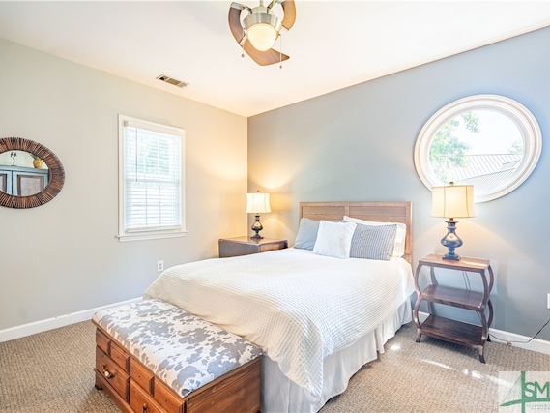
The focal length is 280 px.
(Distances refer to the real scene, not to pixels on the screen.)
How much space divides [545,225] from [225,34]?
3.09 metres

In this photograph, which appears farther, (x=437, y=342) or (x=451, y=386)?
(x=437, y=342)

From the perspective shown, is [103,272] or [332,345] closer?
[332,345]

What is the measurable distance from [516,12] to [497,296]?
230 centimetres

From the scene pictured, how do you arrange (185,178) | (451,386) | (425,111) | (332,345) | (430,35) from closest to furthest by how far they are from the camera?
(332,345) → (451,386) → (430,35) → (425,111) → (185,178)

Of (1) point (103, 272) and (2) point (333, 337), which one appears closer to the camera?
(2) point (333, 337)

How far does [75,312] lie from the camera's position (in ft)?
9.72

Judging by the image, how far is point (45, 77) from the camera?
9.15ft

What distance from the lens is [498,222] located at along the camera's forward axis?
7.78ft

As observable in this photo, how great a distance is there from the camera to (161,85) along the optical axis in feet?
11.3

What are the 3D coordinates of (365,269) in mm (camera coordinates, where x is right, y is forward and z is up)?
(758, 2284, -522)

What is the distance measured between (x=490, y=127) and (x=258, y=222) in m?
2.99

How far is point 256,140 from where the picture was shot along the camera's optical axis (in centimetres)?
452

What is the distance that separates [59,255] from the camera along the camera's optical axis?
2.87m

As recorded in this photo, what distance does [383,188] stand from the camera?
310 centimetres

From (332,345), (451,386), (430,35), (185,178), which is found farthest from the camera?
(185,178)

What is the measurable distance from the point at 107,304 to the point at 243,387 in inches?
94.7

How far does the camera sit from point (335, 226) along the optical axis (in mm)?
2954

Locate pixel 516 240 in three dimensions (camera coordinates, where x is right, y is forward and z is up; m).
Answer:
(2.06, 2.28, -0.29)

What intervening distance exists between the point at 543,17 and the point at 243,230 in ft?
13.4

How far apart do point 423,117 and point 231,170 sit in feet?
9.07

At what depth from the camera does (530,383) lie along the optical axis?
1814 millimetres

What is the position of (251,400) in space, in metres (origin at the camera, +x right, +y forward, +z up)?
(-0.12, 1.51, -1.04)
